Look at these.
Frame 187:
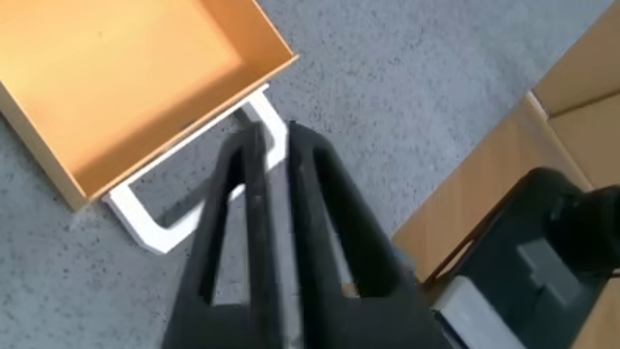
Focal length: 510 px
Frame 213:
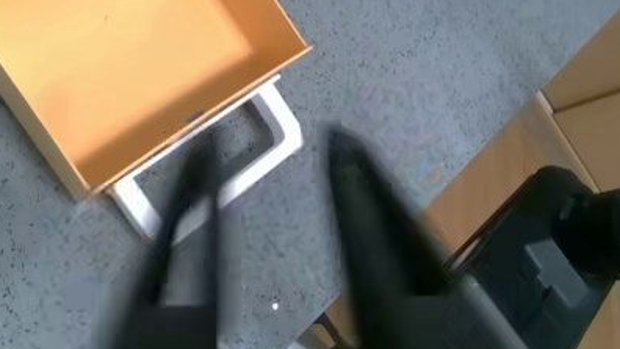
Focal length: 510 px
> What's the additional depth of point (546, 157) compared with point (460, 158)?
It's 127.0 cm deeper.
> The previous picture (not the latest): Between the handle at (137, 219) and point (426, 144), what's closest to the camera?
The closer one is the handle at (137, 219).
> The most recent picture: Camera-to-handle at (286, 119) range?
Approximately 38.7 cm.
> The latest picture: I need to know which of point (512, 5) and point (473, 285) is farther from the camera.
point (512, 5)
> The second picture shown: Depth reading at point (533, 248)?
Close to 58.2 cm.
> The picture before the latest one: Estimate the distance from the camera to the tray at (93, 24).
About 36.9 cm from the camera.
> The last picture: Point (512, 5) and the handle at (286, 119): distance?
38.6 cm
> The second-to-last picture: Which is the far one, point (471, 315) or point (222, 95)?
Point (471, 315) is deeper.
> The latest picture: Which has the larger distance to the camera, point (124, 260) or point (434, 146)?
I think point (434, 146).
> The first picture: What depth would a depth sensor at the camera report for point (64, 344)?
Approximately 31.3 cm.
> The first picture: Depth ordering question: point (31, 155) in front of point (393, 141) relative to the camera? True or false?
True
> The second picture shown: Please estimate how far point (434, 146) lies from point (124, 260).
Looks like 31.6 cm.
